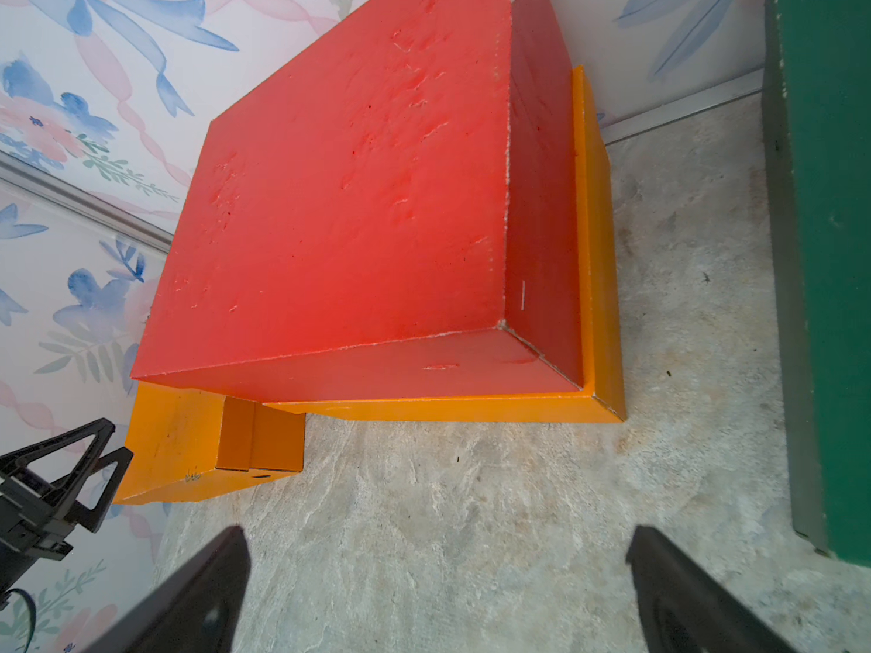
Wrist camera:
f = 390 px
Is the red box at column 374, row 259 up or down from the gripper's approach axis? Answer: Up
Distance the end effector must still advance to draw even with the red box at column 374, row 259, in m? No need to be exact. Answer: 0.13 m
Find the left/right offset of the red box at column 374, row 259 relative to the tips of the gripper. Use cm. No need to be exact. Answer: Left: 4 cm
